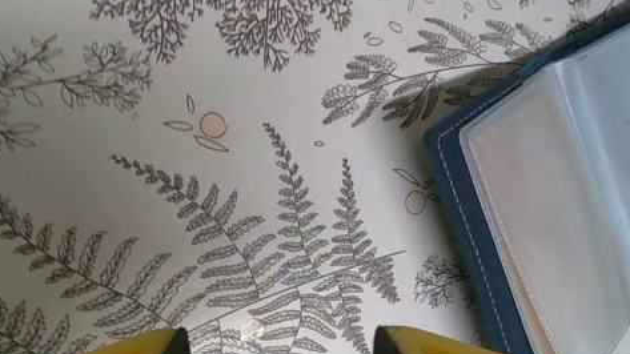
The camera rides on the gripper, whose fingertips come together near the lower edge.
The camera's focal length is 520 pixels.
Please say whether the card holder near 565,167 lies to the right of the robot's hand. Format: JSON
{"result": true}
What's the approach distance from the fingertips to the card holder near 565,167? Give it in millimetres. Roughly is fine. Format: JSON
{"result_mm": 102}
